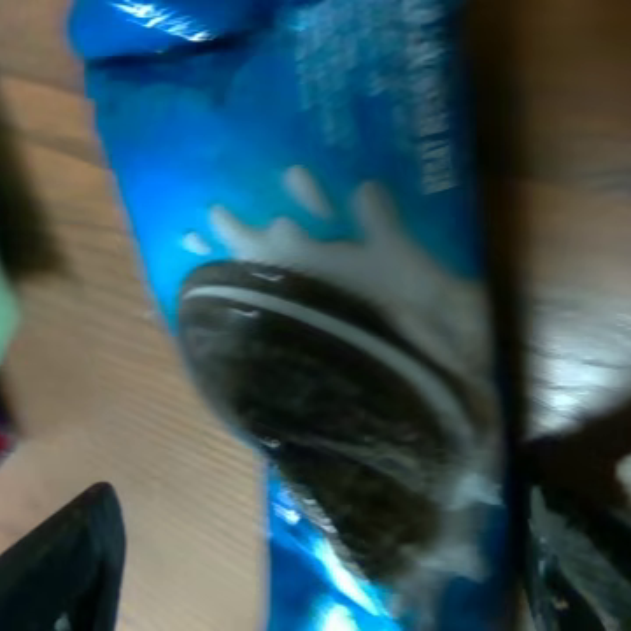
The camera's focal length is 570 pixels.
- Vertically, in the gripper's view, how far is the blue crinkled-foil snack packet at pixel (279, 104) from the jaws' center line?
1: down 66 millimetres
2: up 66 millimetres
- 2
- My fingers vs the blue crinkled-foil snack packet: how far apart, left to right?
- Left 3 millimetres.
